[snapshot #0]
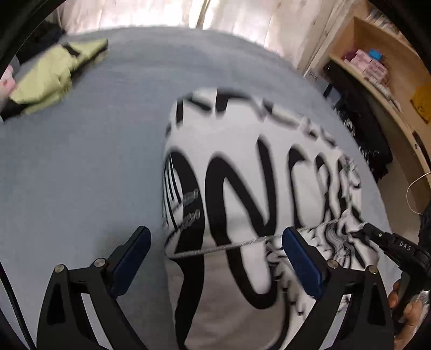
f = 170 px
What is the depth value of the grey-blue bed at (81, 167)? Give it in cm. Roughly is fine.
14
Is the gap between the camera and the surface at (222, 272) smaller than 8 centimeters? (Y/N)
N
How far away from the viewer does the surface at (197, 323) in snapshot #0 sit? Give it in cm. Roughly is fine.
8
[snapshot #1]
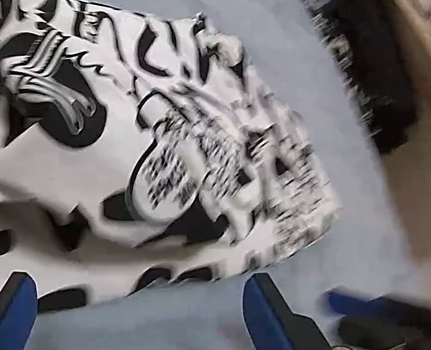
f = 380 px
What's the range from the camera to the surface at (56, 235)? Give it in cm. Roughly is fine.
24
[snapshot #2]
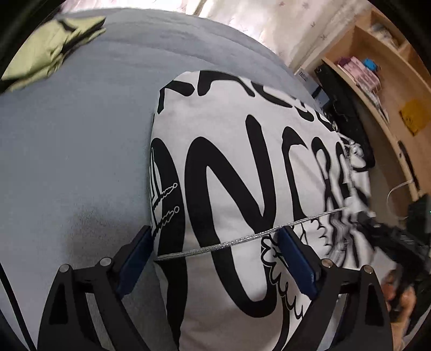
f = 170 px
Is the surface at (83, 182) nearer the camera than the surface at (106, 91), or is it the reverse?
surface at (83, 182)
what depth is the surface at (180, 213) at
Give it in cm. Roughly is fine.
10
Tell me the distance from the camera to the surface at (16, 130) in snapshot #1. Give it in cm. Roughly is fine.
23
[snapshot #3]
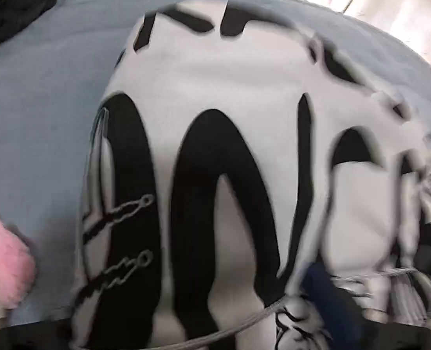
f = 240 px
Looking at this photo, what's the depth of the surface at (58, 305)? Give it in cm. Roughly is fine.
11
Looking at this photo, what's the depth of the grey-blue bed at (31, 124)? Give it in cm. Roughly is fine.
18
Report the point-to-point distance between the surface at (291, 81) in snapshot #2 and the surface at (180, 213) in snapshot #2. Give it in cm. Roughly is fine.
72
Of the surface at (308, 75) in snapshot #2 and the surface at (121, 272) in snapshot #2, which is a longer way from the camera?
surface at (308, 75) in snapshot #2
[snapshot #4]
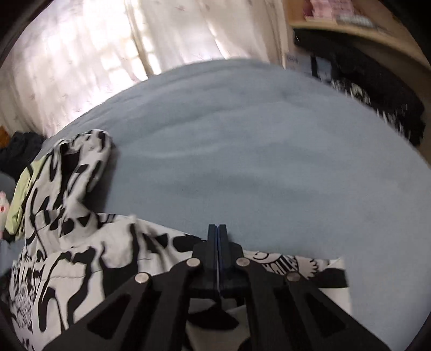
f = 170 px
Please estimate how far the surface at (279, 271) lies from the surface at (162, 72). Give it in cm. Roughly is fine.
100
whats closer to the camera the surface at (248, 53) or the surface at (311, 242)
surface at (311, 242)
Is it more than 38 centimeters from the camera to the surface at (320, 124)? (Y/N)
N
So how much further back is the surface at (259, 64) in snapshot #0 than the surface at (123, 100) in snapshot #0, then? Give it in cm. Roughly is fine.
27
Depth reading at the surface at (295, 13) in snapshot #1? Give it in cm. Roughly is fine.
86
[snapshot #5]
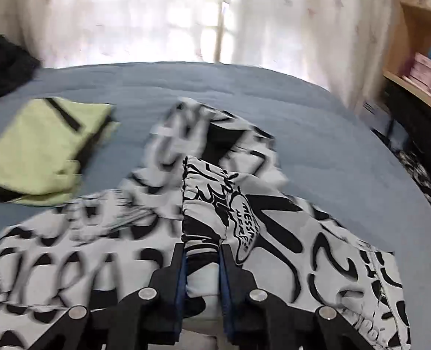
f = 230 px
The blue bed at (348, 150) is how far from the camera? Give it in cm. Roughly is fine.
55
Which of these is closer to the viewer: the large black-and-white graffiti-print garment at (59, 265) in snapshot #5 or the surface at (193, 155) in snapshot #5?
large black-and-white graffiti-print garment at (59, 265) in snapshot #5
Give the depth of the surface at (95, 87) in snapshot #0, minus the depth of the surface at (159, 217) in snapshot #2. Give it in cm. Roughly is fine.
11
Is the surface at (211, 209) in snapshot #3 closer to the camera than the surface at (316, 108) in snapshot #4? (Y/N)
Y
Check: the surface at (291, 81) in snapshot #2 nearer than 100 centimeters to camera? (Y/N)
Y
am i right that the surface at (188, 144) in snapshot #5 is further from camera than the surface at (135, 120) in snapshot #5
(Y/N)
N
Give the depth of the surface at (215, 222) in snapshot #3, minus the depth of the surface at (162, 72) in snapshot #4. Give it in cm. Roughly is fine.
-63
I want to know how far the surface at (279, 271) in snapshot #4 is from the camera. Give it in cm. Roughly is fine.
10
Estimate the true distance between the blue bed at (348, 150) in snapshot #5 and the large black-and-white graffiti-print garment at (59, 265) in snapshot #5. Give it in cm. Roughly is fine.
67
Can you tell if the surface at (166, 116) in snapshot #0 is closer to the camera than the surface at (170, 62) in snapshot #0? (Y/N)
Y
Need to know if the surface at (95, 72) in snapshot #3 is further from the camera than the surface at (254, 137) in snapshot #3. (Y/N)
Y
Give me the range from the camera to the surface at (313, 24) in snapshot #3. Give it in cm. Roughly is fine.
40
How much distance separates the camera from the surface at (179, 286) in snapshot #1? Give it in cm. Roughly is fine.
31
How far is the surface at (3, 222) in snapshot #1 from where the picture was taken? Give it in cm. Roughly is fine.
22
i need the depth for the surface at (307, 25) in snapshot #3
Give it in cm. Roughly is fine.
39
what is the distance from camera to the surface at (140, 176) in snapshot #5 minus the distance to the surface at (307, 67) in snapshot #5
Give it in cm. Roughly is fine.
-73
